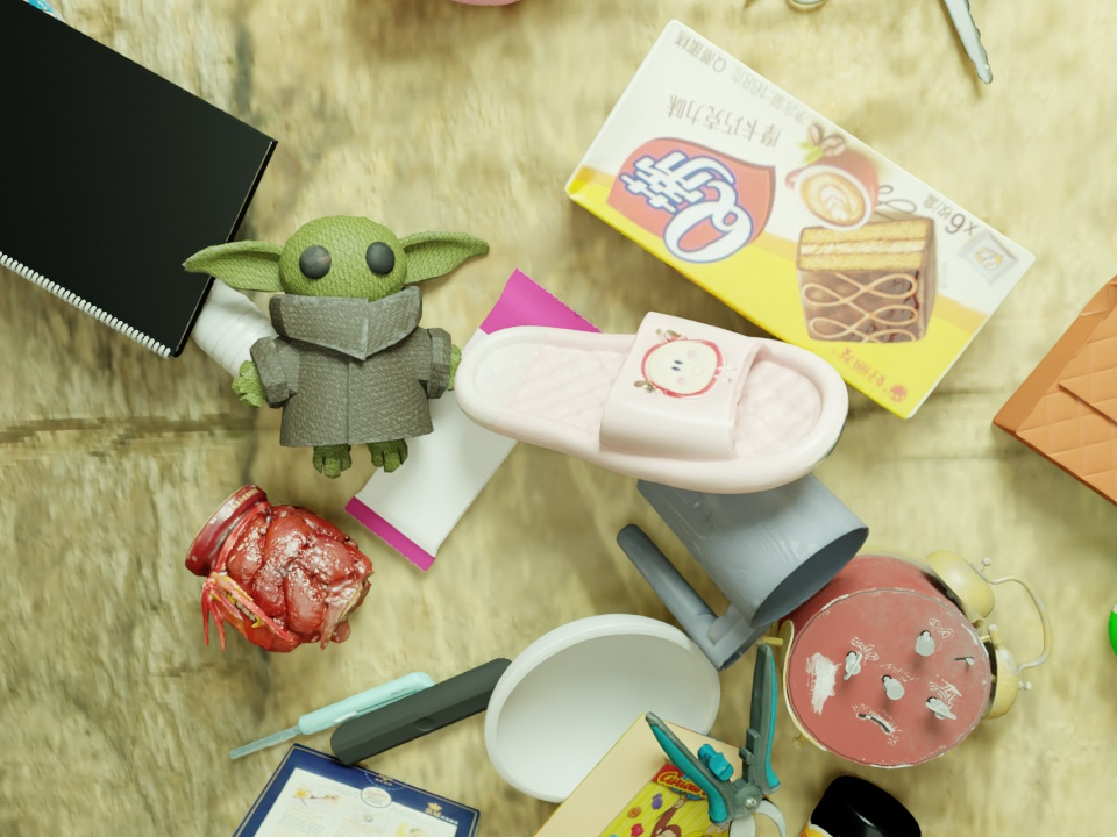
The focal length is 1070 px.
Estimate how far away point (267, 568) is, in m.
0.63
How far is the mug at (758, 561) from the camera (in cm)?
61.5
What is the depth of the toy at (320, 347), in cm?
63.5
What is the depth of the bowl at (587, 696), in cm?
67.1
